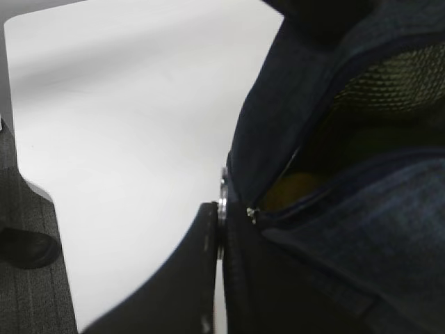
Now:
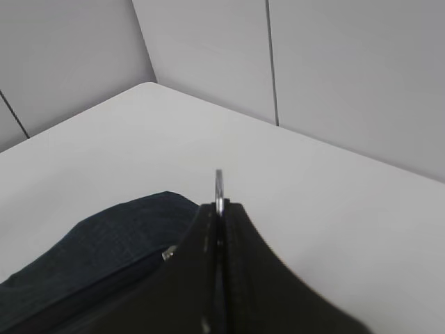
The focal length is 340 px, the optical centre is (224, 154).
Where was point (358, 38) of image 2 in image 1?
out of view
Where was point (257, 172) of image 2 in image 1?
out of view
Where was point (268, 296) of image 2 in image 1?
on the gripper
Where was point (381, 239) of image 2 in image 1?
out of view
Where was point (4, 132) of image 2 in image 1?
out of view
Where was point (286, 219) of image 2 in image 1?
out of view
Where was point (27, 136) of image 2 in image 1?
out of view
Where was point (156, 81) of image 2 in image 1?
out of view
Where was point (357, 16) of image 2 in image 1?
out of view
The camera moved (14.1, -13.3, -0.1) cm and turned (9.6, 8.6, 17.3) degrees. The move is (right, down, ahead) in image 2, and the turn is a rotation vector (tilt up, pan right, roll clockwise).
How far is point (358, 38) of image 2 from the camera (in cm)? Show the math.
Match in image 1: out of view, so can't triangulate
Depth ≈ 41.0 cm
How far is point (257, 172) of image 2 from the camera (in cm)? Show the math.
Match in image 1: out of view, so can't triangulate
Depth ≈ 49.7 cm
